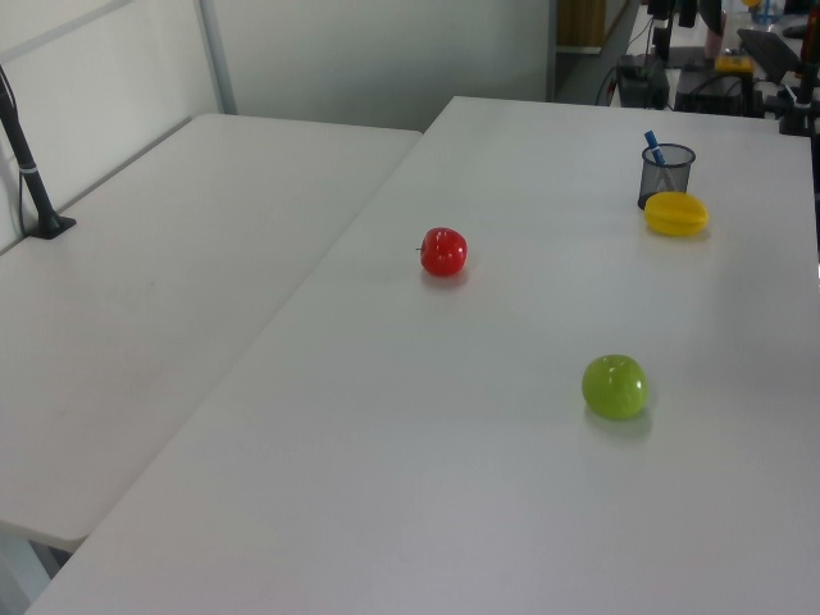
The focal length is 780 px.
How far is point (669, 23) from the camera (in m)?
1.045
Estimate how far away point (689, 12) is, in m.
1.112
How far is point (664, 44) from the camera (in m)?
1.063
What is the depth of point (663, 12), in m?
1.018
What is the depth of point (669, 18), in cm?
103.6
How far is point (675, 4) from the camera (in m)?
1.033
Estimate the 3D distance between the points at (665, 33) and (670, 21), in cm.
1.8
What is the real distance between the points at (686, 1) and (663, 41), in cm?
10.3
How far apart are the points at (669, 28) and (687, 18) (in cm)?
9.4
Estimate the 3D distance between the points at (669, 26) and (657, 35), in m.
0.018
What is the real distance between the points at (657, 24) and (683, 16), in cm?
10.1
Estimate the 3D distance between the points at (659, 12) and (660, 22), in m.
0.025
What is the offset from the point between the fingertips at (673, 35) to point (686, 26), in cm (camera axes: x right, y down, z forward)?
2.7, -2.2, 2.6
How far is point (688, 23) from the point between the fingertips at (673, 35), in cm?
4.4
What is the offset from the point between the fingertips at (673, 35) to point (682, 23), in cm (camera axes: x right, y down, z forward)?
2.2, -2.6, 2.8
